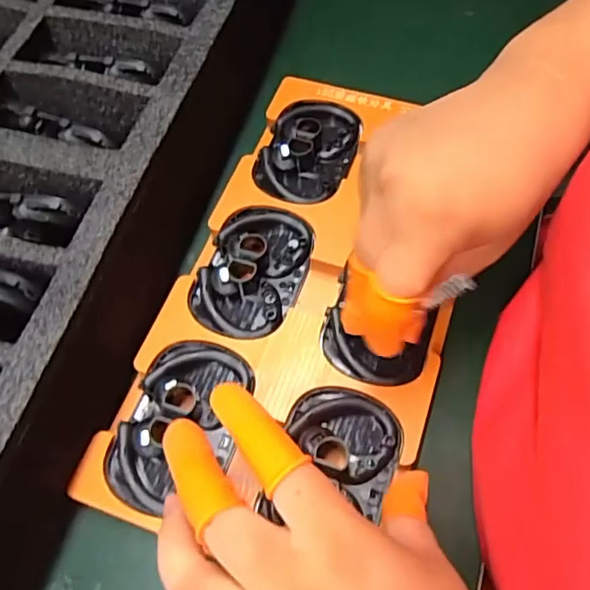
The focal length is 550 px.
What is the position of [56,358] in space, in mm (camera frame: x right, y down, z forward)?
(-102, 27, 235)

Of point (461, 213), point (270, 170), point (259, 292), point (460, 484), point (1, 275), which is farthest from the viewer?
point (270, 170)

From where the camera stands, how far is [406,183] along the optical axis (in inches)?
8.53

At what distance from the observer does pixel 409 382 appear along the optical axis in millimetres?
287

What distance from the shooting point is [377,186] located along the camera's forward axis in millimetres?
227

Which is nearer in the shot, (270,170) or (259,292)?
(259,292)

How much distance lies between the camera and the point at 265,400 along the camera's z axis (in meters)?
0.28

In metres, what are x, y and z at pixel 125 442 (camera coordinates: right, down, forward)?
(-0.084, 0.073, 0.273)

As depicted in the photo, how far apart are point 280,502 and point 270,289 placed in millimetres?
144

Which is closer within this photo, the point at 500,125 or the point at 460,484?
the point at 500,125

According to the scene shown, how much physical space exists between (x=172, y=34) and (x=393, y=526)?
0.964 ft

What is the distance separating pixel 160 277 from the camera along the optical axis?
32.4 centimetres

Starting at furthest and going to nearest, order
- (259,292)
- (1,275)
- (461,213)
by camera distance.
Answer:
(259,292)
(1,275)
(461,213)

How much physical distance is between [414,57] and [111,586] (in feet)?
1.46

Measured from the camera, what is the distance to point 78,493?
0.876 ft

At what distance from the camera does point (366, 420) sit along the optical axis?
0.937 feet

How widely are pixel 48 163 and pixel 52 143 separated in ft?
0.05

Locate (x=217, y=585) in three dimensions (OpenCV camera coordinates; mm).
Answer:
(-27, 103, 195)

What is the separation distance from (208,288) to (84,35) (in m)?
0.18

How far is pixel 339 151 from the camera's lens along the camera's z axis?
14.77 inches

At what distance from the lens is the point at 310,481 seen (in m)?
0.21

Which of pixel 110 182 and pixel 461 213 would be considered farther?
pixel 110 182

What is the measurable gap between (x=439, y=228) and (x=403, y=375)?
104mm
